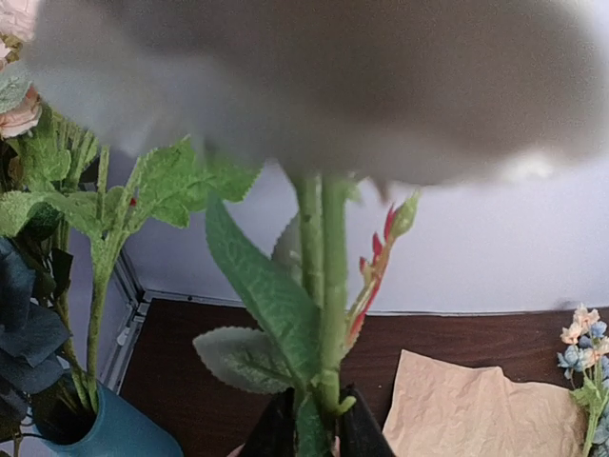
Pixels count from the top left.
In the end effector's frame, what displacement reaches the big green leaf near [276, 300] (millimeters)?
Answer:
left: 11 millimeters / up: 34 millimeters / forward: 9 millimeters
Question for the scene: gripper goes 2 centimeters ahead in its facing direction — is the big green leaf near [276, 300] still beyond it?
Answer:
no
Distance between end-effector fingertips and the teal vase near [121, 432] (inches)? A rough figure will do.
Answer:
about 8 inches
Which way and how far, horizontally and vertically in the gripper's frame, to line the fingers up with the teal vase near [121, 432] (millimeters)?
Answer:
left: 154 millimeters / down: 134 millimeters
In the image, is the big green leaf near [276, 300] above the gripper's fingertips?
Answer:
yes
